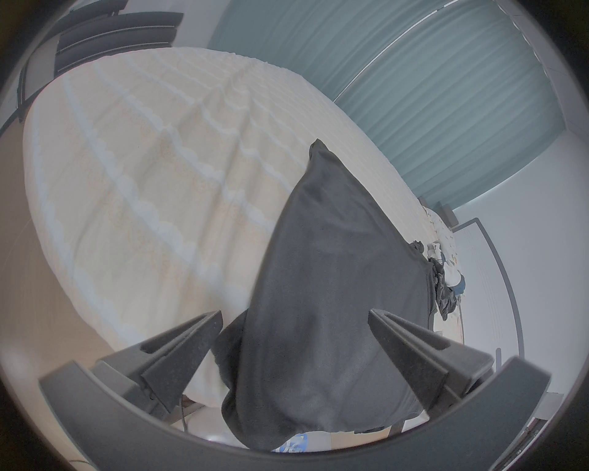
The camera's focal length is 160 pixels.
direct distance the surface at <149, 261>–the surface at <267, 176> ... 160 millimeters.
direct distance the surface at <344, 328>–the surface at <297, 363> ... 69 millimeters.
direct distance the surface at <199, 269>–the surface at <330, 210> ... 194 millimeters.
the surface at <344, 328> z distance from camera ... 156 millimeters.
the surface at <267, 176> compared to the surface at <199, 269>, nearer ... The surface at <199, 269>.
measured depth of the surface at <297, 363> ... 112 millimeters.
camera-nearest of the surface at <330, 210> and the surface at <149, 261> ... The surface at <149, 261>.
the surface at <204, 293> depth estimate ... 107 millimeters.
